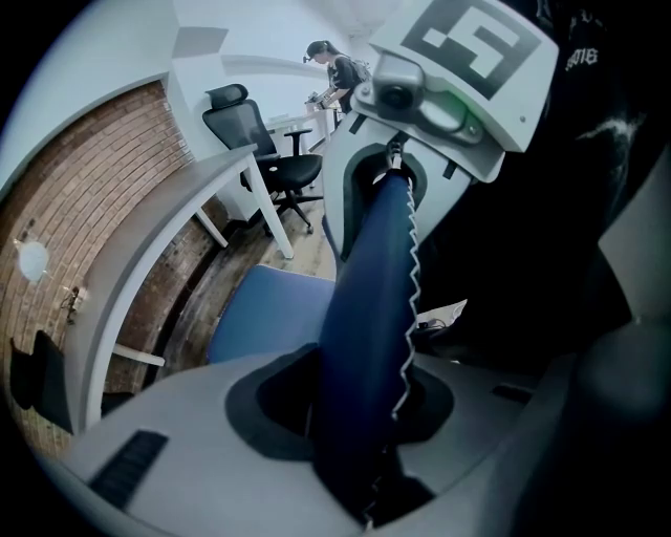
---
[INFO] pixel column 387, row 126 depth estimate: 0.080 m
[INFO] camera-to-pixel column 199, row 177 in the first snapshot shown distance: 0.387 m
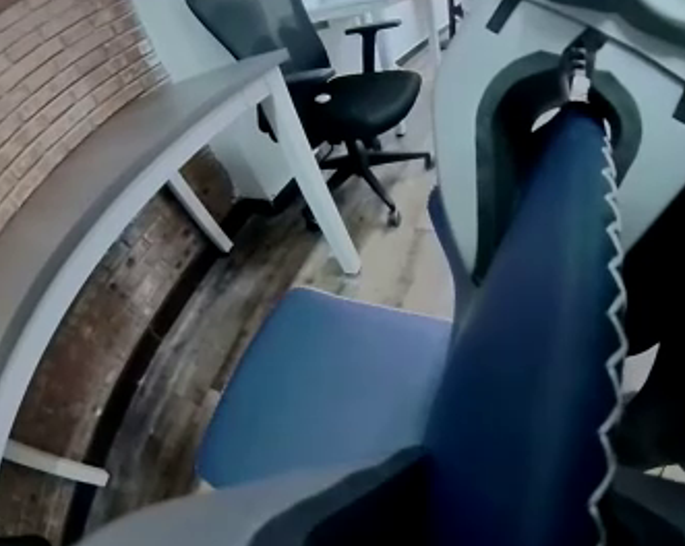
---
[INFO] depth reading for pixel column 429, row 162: 1.449 m
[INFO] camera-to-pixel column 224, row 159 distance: 1.443 m
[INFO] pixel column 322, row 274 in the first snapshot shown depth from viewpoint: 1.013 m
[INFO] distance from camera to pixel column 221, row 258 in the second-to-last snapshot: 1.168 m
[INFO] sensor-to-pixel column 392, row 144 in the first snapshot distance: 0.094 m
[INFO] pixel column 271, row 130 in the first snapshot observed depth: 1.224 m
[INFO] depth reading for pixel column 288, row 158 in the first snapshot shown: 1.124 m
